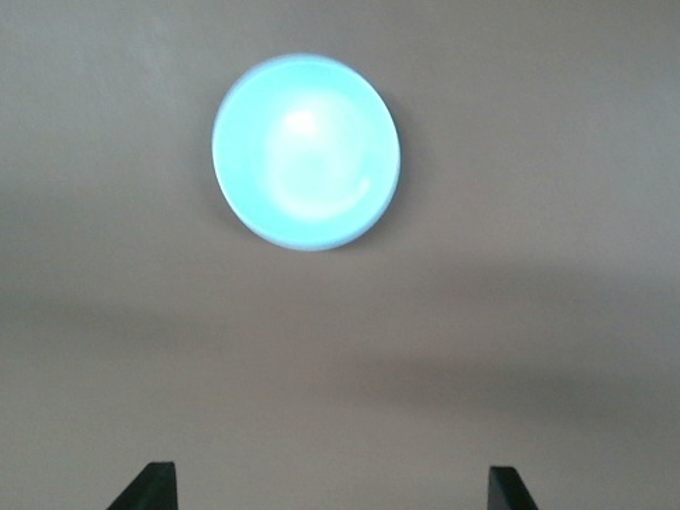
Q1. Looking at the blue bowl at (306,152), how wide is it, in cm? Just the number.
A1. 12.3

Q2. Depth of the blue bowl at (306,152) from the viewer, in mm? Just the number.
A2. 377

